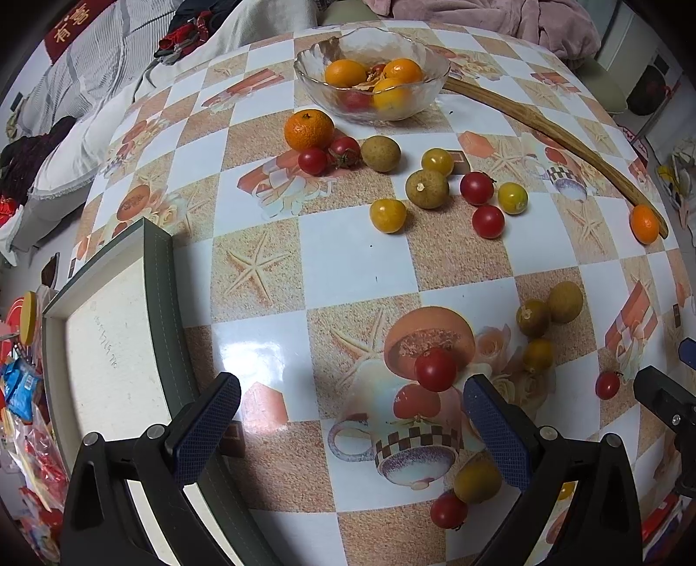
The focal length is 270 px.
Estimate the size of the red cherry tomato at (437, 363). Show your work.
Real size ~ 2.3 cm
Endpoints: (427, 389), (444, 347)
Size in the image = sqrt((444 - 427)**2 + (389 - 347)**2) = 45 px
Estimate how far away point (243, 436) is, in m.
0.14
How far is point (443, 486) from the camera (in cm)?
12.3
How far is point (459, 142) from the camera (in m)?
0.18
